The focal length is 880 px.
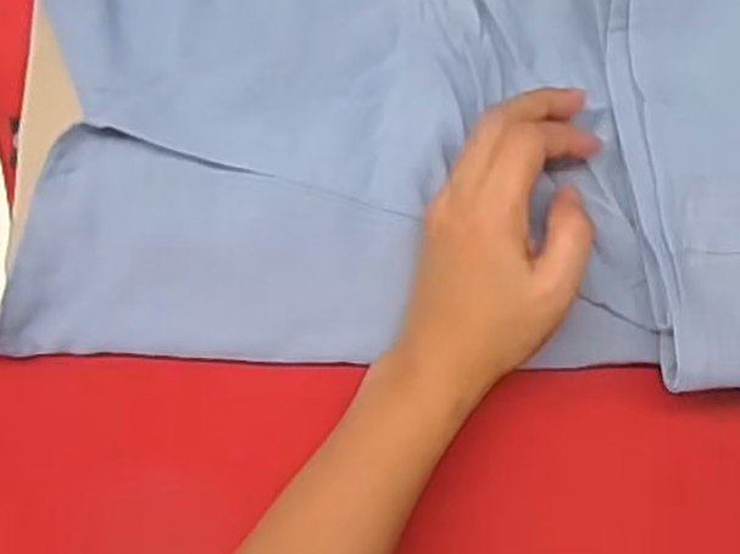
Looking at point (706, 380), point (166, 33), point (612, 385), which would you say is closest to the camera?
point (706, 380)

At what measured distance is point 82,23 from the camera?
46.9 centimetres

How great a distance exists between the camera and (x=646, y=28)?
39.8 centimetres

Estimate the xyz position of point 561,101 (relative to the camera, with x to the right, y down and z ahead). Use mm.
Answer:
(87, -80, 390)

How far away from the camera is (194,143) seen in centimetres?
44.6

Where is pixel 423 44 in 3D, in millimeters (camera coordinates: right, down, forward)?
(27, -114, 431)

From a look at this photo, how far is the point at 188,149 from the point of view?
17.53 inches

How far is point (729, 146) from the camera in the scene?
0.385m

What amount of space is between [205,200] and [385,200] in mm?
86

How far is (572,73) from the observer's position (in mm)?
418

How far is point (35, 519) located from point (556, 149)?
336 mm

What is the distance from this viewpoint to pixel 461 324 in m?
0.370

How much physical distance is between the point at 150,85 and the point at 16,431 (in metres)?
0.189

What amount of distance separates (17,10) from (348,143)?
189 millimetres

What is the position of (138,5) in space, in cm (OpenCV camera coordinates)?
(-11.5, -13.8, 47.0)

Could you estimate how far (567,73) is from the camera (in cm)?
42.0

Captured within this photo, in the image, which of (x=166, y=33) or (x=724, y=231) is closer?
(x=724, y=231)

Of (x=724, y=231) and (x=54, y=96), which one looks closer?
(x=724, y=231)

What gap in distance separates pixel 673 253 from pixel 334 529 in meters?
0.184

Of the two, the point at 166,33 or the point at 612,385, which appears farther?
the point at 166,33

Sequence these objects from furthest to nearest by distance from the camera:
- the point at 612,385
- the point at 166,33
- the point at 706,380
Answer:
the point at 166,33 → the point at 612,385 → the point at 706,380

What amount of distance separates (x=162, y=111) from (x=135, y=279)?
0.273 feet

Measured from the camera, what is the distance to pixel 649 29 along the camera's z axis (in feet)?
1.306
